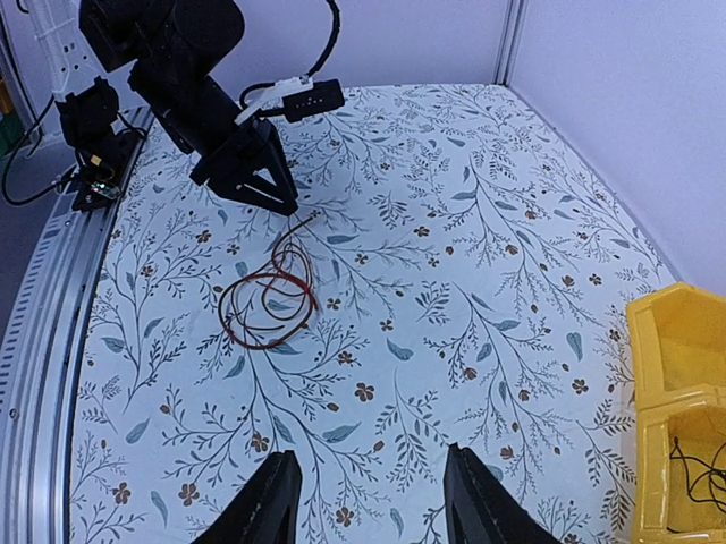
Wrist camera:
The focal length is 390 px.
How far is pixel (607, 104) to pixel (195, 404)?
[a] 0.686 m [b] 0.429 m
[a] 0.686 m
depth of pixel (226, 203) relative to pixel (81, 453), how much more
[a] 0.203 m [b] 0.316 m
[a] 0.203 m
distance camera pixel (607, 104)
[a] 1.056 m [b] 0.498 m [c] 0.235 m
[b] 0.498 m
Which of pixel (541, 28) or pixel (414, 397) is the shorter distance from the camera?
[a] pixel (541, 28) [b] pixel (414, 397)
[b] pixel (414, 397)
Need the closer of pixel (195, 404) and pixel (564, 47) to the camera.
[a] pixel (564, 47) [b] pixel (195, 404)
[b] pixel (195, 404)
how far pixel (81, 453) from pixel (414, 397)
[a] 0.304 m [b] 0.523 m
[a] 0.304 m
